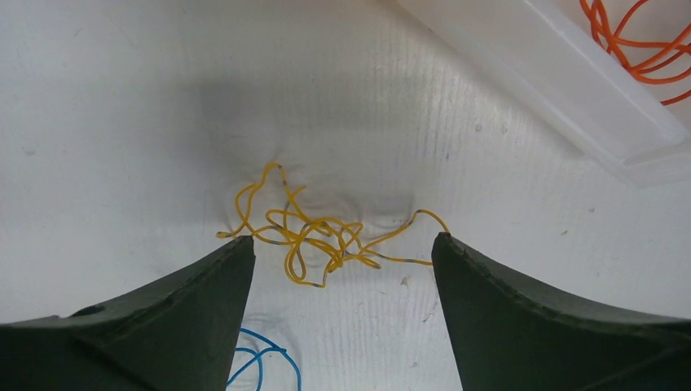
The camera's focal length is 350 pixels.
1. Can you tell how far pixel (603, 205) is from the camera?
~17.9 centimetres
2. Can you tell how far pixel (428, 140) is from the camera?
~16.4 centimetres
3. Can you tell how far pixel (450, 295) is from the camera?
~12.5 centimetres
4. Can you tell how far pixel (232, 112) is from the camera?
~15.6 centimetres
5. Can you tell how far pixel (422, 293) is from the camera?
~19.6 centimetres
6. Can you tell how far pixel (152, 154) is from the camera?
~16.1 centimetres
